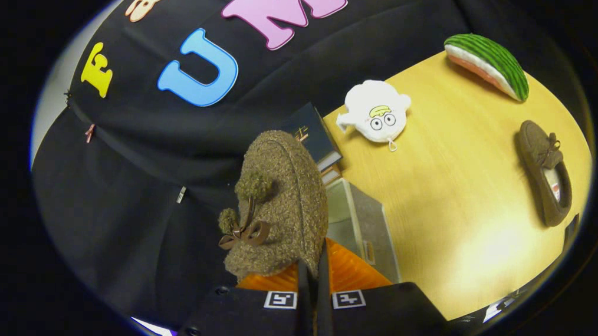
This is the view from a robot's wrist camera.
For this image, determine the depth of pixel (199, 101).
0.690 m.
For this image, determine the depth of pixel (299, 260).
0.100 m.
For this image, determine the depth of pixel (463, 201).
0.261 m.
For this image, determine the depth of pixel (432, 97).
0.418 m.
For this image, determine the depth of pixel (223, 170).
1.019 m.
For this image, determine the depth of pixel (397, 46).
0.537 m.
